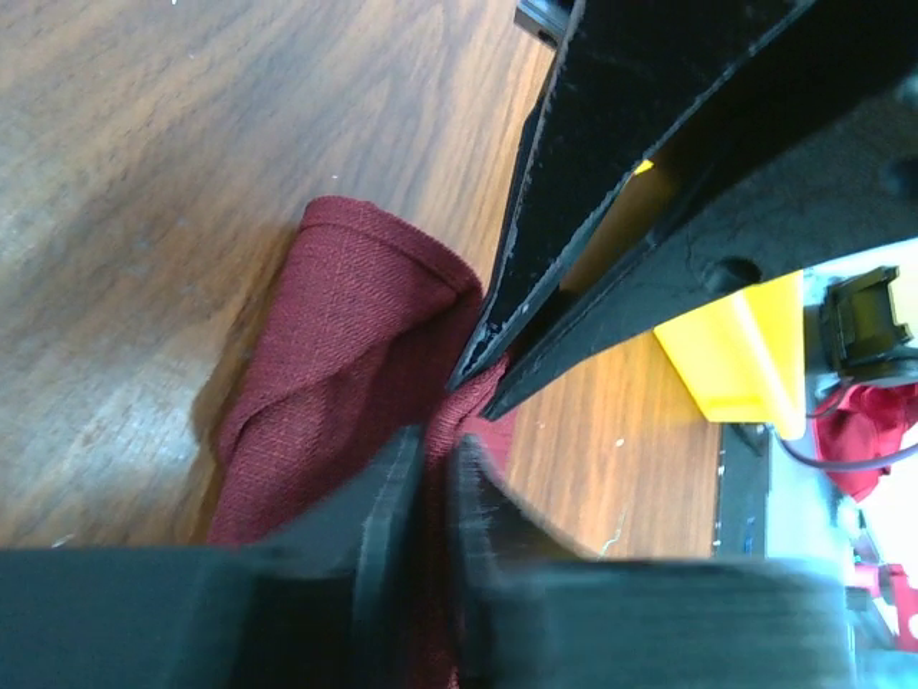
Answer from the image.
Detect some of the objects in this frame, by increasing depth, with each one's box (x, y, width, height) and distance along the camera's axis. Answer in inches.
- red cloth: [209, 197, 303, 492], 6.1 in
- red cloth: [815, 385, 103, 116], 29.0 in

